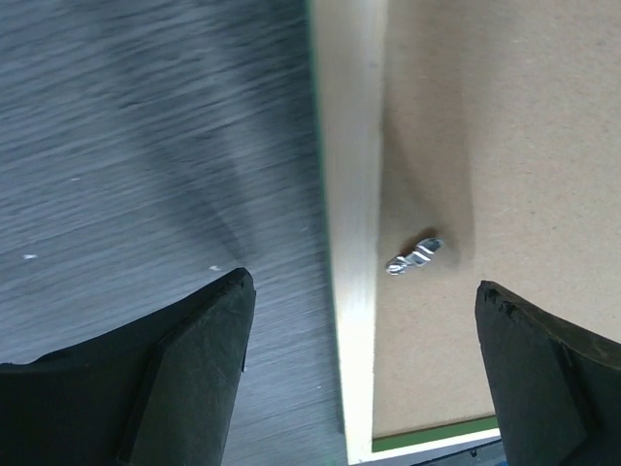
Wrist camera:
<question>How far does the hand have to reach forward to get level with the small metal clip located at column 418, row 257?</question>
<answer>~0.017 metres</answer>
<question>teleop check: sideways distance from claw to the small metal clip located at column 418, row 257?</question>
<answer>0.021 metres to the right</answer>
